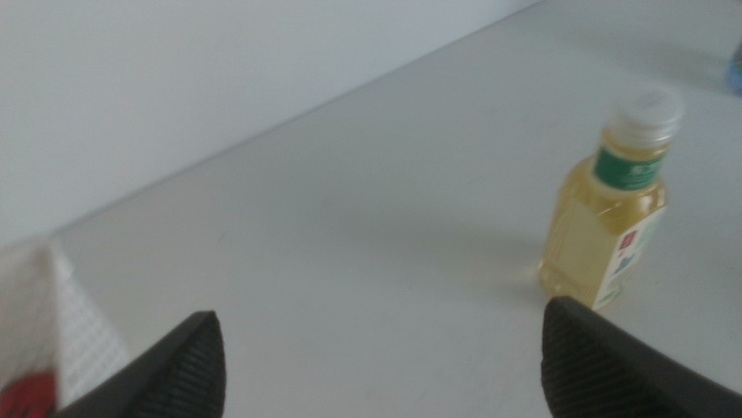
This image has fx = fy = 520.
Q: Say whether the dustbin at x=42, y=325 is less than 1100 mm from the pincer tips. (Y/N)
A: Y
